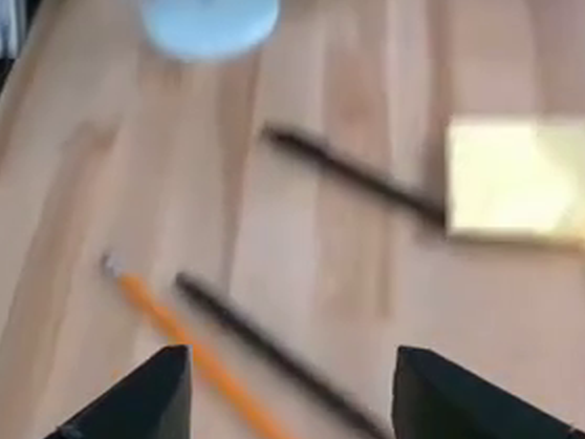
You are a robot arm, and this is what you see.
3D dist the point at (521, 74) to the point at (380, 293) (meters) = 0.190
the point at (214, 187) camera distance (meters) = 0.414
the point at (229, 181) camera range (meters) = 0.417
